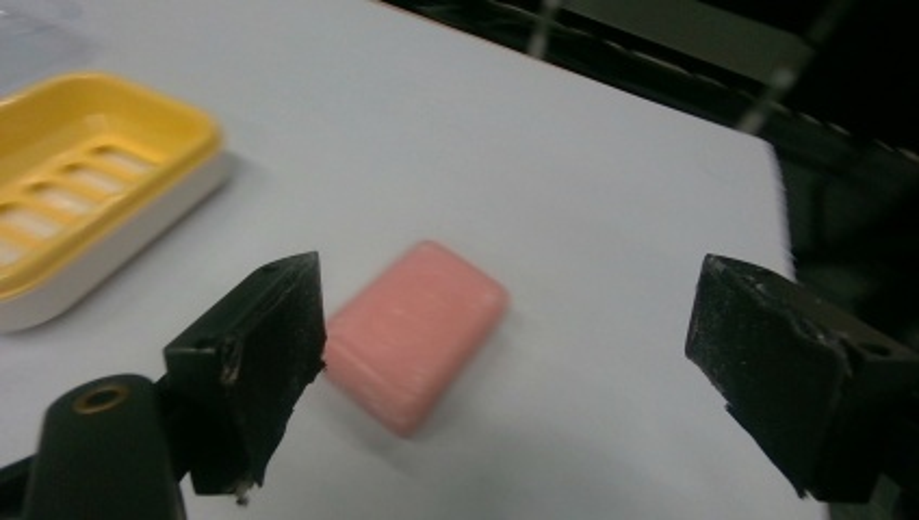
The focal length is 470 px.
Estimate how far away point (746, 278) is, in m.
0.08
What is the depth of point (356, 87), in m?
0.34
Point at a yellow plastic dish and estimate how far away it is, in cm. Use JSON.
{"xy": [109, 165], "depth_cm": 23.8}
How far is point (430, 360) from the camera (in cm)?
17.9
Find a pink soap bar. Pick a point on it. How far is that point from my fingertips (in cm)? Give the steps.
Where the fingertips would meet: at (496, 287), depth ≈ 11.2 cm
Pink soap bar: at (412, 326), depth ≈ 18.7 cm
Ahead = object depth - fingertip depth = 18.7 - 11.2 = 7.5 cm
Right of the fingertips ≈ -2.7 cm
Down from the fingertips ≈ 2.0 cm
Straight-line distance = √(ahead² + right² + down²) = √(7.5² + (-2.7)² + 2.0²) = 8.2 cm
